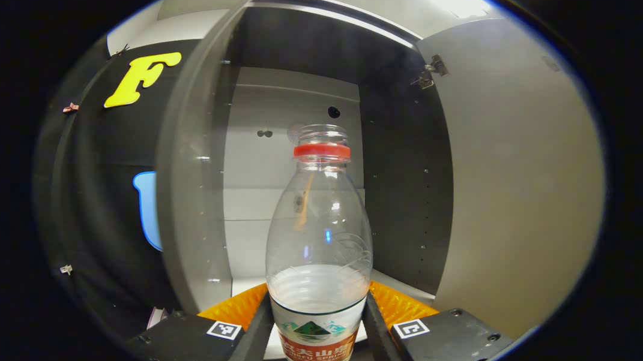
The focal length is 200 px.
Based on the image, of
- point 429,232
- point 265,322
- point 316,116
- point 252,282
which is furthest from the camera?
point 316,116

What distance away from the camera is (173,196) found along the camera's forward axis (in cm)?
10.4

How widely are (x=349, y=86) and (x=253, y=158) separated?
0.37 metres

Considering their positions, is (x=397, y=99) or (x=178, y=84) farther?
(x=397, y=99)

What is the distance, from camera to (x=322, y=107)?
47.5 centimetres

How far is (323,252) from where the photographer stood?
82mm

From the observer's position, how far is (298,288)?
0.08 meters

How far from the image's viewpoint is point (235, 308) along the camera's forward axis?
8.2 cm

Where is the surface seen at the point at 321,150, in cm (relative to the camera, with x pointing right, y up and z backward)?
(0.0, 1.7, -9.4)

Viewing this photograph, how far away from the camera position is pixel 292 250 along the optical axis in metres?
0.09

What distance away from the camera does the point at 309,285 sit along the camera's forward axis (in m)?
0.08

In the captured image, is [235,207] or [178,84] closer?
[178,84]

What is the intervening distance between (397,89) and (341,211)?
408 millimetres

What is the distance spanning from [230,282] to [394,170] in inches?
17.85

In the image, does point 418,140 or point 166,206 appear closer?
point 166,206

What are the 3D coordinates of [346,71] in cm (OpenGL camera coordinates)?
(7.1, 33.8, -44.3)

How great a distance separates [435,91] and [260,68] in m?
0.43

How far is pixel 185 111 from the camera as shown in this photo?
0.11 m

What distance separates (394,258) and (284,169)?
1.112 feet

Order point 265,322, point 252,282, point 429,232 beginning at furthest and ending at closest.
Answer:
1. point 252,282
2. point 429,232
3. point 265,322

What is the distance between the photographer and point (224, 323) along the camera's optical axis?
0.198ft

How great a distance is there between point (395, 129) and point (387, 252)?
12.33 inches

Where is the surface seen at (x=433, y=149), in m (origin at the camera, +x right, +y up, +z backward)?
(0.196, 0.065, -0.293)
